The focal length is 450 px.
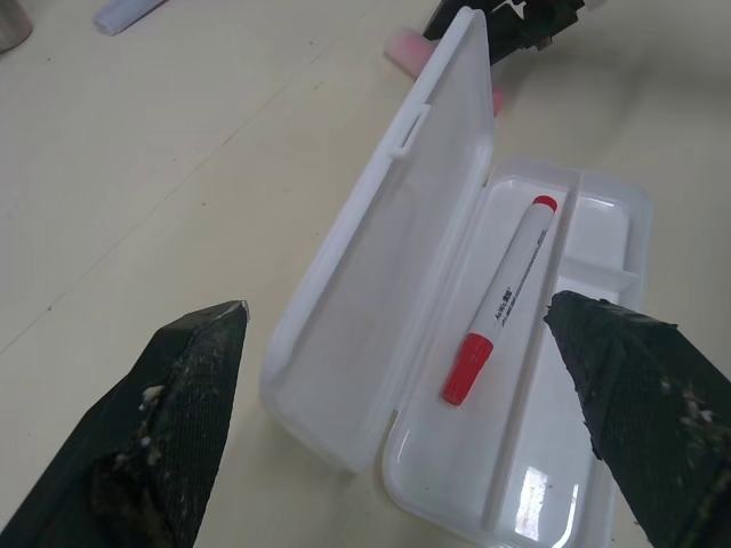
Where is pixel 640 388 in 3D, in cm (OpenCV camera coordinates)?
(4.3, 1.8, 7.1)

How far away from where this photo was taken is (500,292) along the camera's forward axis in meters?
0.220

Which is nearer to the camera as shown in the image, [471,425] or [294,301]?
[294,301]

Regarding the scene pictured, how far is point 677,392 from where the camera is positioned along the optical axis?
0.207 feet

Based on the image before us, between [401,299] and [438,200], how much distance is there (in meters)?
0.055

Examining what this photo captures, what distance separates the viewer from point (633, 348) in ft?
0.240

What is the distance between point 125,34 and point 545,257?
1.341ft

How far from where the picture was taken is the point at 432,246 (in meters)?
0.227

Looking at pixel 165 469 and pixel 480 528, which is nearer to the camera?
pixel 165 469

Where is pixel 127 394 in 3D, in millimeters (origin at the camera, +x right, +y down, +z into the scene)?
(-34, 17, 64)

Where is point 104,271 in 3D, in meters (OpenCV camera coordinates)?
(-0.152, -0.003, 0.260)

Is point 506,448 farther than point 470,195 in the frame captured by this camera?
No

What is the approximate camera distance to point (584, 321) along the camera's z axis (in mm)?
89

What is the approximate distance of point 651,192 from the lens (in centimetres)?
25.2

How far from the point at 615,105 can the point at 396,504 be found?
0.276m

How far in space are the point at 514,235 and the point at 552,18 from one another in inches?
5.05

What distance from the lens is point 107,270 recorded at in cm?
26.0

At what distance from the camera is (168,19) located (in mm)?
407

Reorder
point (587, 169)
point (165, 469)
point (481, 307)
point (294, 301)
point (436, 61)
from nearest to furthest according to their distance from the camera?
point (165, 469) < point (294, 301) < point (436, 61) < point (481, 307) < point (587, 169)

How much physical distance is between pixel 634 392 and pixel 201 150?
302 mm

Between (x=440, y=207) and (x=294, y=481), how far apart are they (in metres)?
0.144

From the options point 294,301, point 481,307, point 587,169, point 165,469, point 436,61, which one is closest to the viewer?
point 165,469

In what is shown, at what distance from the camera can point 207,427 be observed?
0.077 m
